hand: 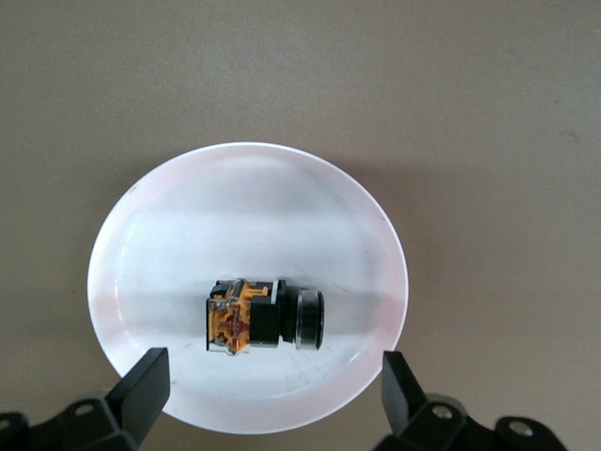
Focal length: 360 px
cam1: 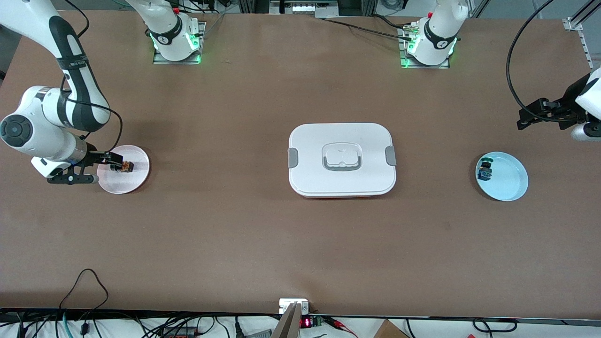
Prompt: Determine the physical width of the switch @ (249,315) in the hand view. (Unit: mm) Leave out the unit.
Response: 37

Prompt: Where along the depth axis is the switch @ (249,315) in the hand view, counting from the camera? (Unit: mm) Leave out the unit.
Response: 203

